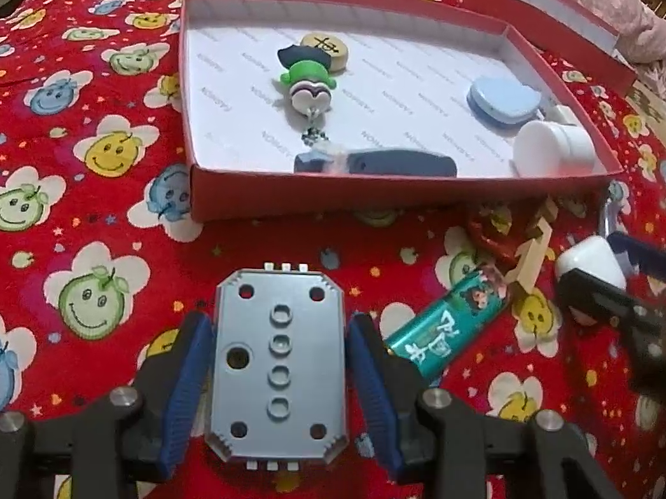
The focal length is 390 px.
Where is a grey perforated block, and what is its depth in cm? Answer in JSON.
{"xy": [279, 358], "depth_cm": 11.3}
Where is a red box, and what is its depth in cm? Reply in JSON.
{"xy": [222, 194], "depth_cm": 14.0}
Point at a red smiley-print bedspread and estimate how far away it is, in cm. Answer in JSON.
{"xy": [56, 188], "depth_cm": 15.4}
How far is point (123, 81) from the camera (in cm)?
19.4
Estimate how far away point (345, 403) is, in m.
0.104
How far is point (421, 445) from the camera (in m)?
0.065
